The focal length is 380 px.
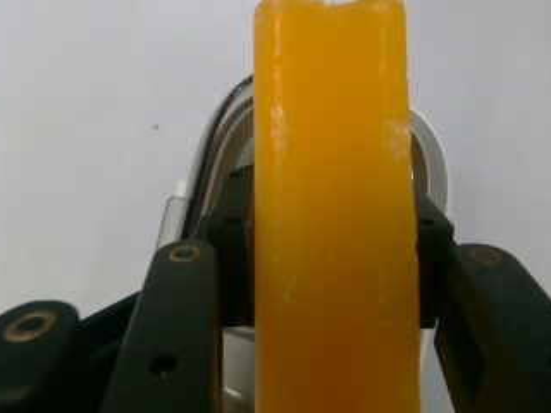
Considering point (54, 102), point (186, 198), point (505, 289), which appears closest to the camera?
point (505, 289)

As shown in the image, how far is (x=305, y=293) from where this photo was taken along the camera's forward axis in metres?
0.065

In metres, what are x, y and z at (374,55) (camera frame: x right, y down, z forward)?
(0.018, -0.027, 0.066)

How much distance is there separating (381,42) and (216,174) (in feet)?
0.248

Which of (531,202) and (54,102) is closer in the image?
(531,202)

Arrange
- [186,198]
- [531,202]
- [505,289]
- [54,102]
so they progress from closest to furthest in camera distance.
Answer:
[505,289], [186,198], [531,202], [54,102]

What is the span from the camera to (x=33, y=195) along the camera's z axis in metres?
0.183

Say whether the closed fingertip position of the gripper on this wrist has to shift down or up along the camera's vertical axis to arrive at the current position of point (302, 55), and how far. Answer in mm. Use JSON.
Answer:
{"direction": "up", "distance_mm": 29}

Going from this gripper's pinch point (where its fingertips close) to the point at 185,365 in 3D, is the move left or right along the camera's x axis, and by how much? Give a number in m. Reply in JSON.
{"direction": "left", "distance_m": 0.026}

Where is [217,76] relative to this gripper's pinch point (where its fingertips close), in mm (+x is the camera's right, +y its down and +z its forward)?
(-42, -66, 73)

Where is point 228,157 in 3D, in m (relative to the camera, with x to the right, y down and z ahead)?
(-0.016, -0.017, 0.128)

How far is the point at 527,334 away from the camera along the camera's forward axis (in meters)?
0.054

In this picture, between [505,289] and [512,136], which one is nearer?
[505,289]

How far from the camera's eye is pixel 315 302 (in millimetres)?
65

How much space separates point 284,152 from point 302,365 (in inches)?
1.48

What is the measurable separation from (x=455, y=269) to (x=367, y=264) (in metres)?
0.020

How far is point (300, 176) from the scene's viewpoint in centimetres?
6.5

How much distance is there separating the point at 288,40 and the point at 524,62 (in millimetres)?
164

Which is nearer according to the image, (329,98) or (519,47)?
(329,98)

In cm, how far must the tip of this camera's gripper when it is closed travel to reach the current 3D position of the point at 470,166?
10.0

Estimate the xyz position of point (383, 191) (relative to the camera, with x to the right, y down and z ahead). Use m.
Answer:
(0.019, -0.003, 0.066)

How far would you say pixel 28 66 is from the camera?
0.626ft

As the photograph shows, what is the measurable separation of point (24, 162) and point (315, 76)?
0.176 metres

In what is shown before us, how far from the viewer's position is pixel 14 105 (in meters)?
0.189

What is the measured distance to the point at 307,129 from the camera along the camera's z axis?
6.5cm

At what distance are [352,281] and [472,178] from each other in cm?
13.4

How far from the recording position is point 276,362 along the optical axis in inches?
2.61
